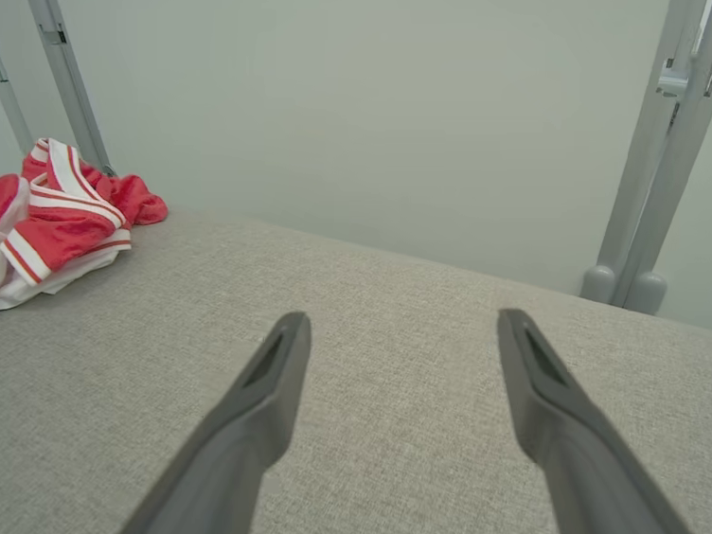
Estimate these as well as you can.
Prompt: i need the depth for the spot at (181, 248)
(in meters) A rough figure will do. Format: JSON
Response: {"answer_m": 0.40}

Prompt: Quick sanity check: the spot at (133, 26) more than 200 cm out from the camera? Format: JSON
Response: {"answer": false}

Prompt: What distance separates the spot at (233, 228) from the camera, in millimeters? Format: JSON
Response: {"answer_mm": 442}

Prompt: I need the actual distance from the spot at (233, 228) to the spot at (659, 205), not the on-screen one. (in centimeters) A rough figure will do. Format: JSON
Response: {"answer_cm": 47}

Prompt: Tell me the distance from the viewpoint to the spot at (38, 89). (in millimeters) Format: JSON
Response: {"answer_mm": 822}

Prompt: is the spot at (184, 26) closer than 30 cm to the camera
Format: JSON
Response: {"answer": false}

